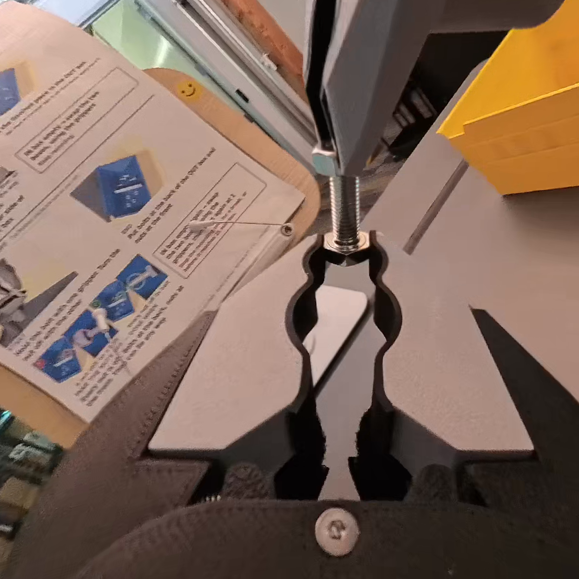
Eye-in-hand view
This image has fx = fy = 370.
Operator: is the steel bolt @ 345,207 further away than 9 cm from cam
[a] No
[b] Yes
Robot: [b] Yes
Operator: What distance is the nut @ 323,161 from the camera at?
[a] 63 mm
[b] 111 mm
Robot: [b] 111 mm
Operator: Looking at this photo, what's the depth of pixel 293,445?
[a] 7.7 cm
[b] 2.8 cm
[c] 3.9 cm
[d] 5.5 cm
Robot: [a] 7.7 cm
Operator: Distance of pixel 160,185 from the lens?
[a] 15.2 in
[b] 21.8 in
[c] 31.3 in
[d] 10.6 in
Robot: [a] 15.2 in
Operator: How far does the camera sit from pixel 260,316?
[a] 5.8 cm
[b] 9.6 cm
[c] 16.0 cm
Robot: [b] 9.6 cm
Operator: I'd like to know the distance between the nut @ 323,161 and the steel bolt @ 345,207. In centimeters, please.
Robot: 1.8 cm
